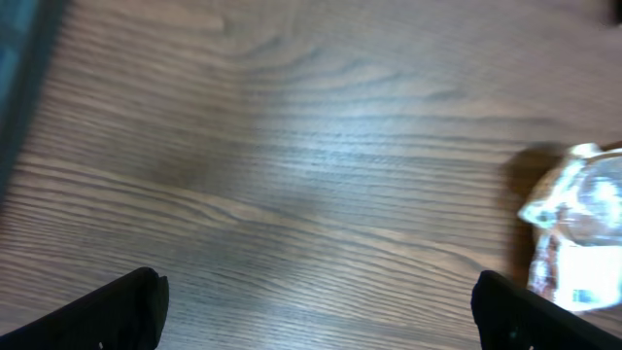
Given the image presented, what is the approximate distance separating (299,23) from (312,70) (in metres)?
0.03

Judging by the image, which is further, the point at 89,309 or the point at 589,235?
the point at 589,235

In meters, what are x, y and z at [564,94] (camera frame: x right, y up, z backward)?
(0.207, 0.066, -0.256)

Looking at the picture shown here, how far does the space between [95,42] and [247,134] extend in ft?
0.38

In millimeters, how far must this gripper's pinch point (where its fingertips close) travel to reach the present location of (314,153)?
147

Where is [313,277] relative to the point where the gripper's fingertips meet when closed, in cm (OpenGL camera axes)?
(0.2, -4.3, -14.4)

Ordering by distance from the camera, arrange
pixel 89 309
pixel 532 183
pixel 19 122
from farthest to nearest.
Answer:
1. pixel 532 183
2. pixel 19 122
3. pixel 89 309

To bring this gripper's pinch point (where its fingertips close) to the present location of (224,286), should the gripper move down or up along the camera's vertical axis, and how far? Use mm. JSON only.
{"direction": "down", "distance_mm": 47}

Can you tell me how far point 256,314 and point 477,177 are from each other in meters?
0.20

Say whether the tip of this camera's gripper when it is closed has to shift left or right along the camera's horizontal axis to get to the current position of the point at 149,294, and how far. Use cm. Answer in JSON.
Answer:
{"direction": "left", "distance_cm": 4.5}

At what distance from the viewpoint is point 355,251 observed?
0.794ft

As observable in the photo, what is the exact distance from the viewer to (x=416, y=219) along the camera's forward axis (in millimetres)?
247

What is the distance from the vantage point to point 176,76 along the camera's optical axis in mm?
217

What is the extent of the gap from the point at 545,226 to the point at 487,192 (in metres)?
0.04

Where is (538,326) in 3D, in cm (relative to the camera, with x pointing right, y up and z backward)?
(5.0, -3.3, -6.9)

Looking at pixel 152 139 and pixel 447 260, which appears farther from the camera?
pixel 447 260

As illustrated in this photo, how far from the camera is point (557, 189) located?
9.04 inches

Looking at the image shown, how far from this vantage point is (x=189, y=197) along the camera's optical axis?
22.4 cm

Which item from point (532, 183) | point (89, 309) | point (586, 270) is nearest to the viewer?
point (89, 309)

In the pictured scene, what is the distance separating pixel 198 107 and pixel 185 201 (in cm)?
6.7

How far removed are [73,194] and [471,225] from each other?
29.6cm

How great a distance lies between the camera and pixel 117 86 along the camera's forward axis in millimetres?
213

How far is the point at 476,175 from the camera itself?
251mm

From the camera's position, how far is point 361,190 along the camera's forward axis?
23.9cm

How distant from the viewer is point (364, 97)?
0.771 ft

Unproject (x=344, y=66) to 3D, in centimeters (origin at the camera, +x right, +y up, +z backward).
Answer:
(2.4, 8.0, -23.2)

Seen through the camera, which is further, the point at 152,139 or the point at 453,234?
the point at 453,234
